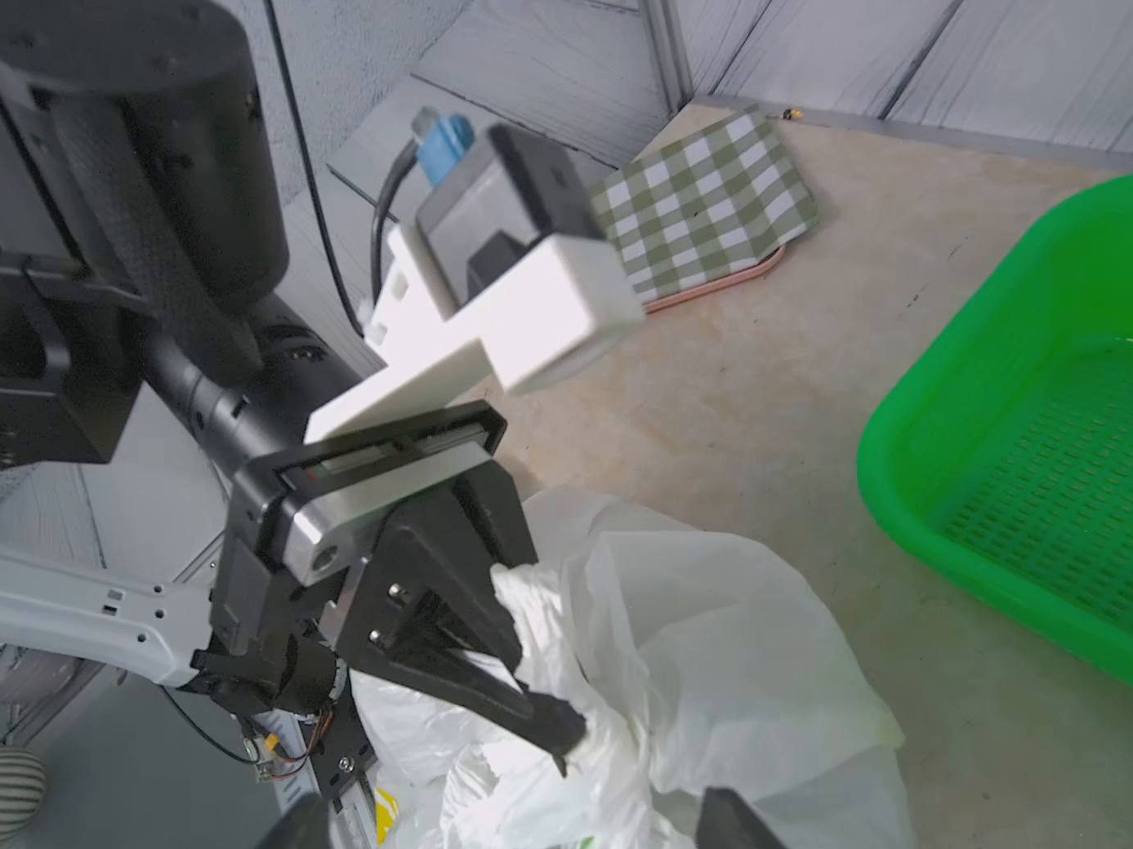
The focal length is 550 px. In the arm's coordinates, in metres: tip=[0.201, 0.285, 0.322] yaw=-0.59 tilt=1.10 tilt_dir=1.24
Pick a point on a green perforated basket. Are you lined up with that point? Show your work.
Green perforated basket: at (1088, 452)
Where the gripper would land if lowered vertically: (641, 829)
Gap right in the picture ~ 0.234 m
Gap up in the picture ~ 0.194 m
Picture right, in the arm's axes = (cos(yaw), sin(yaw)) = (cos(-0.59), sin(-0.59)) = (0.831, -0.556)
Picture up, in the arm's axes = (-sin(yaw), cos(yaw)) = (0.556, 0.831)
Move = gap right * picture right + gap up * picture up = 0.234 * (0.831, -0.556) + 0.194 * (0.556, 0.831) = (0.302, 0.031) m
Target = tip + move = (0.201, 0.285) + (0.302, 0.031) = (0.503, 0.316) m
Length of the move = sqrt(0.302**2 + 0.031**2) = 0.304 m
Lined up (within 0.02 m)? 0.304 >= 0.02, so no
